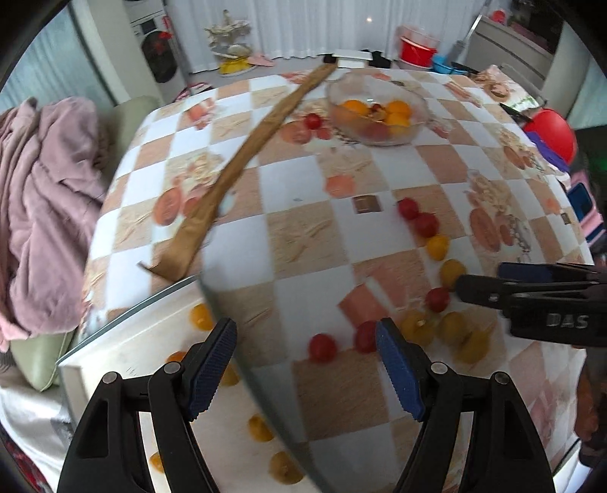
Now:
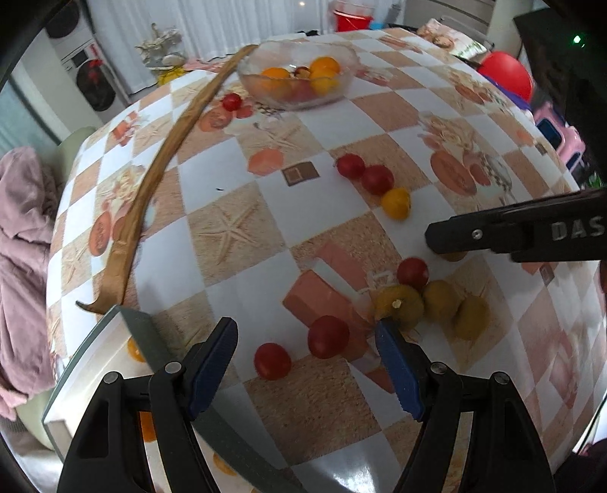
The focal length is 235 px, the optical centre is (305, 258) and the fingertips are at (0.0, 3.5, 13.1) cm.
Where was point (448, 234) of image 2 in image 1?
[472, 278]
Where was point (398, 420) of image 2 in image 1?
[403, 416]
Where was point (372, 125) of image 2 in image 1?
[429, 174]
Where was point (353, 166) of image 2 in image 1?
[409, 209]
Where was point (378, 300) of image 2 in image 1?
[408, 317]
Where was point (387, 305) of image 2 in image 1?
[414, 322]
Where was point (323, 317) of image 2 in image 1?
[368, 322]
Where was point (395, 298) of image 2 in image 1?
[420, 318]
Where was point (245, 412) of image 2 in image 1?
[286, 388]
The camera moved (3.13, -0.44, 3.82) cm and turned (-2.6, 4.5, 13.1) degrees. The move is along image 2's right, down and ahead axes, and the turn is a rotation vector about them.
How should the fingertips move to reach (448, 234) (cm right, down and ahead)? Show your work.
In image 1: (472, 278)
Lens distortion: too large to triangulate
Estimated depth ≈ 11.2 cm
Right of the camera ≈ 7.9 cm
Down from the camera ≈ -1.4 cm
Offset = (right, down, depth) − fingertips = (7.9, -1.4, 11.2) − (0.0, 3.5, 13.1) = (7.9, -4.9, -1.9) cm
Would the fingertips close on that exact spot? no
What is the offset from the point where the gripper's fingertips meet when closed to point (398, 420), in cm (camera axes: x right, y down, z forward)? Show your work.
In image 1: (403, 416)
Lens distortion: noticeable, but triangulation still works here
Corrected for the turn = (403, 416) rotated by (2.6, -4.5, -13.1) degrees = (410, 374)
Parallax in y = 374 − 420 = -46 px
Pixels from centre = 374 − 258 = 116 px
Depth = (focal length × move down − pixels from centre × move ahead) / parallax = (235 × (-0.44) − 116 × 3.82) / (-46) = (-103.4 − 443.12) / (-46) = -546.52 / (-46) = 11.9 cm
Right of the camera ≈ 6.2 cm
Down from the camera ≈ 10.7 cm
Offset = (right, down, depth) − fingertips = (6.2, 10.7, 11.9) − (0.0, 3.5, 13.1) = (6.2, 7.2, -1.2) cm
Would the fingertips close on that exact spot? no
